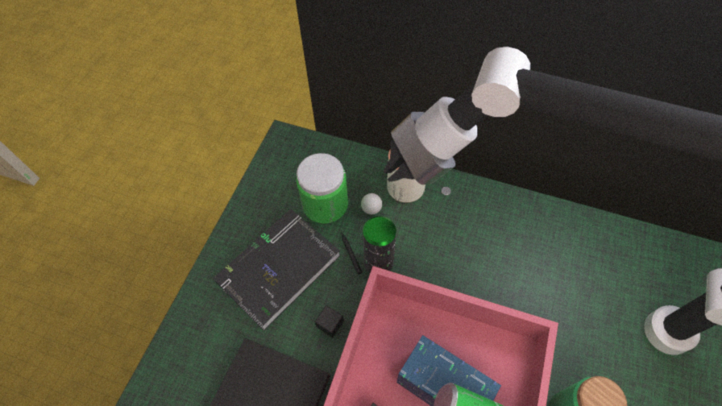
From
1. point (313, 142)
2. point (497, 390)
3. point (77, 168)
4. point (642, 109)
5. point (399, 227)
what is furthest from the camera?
point (77, 168)

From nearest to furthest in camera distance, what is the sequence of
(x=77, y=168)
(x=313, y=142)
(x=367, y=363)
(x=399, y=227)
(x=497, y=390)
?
1. (x=497, y=390)
2. (x=367, y=363)
3. (x=399, y=227)
4. (x=313, y=142)
5. (x=77, y=168)

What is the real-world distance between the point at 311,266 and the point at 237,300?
138 millimetres

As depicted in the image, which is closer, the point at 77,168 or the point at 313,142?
the point at 313,142

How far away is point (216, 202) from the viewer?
184.4 centimetres

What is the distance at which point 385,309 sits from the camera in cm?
86.7

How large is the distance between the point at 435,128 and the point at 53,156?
72.66 inches

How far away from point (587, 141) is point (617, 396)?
59.5 cm

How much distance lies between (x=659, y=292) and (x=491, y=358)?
12.74 inches

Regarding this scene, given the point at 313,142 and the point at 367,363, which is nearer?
the point at 367,363

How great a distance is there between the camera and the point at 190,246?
5.764ft

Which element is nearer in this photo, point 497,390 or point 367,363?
point 497,390

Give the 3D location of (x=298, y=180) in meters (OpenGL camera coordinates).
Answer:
(-0.108, 0.040, -0.869)

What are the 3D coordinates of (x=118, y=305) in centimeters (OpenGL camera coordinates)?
(-79.4, -33.7, -165.6)

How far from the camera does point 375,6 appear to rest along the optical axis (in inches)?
38.67

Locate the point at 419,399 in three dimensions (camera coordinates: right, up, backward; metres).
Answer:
(0.092, -0.310, -0.793)

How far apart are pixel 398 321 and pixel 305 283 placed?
172 mm

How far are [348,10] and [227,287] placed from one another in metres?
0.59

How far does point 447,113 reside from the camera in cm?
64.1

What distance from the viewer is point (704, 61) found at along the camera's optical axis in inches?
33.24

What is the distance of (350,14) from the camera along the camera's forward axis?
101.8 cm

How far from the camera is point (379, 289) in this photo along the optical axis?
882mm

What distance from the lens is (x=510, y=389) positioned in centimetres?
79.8
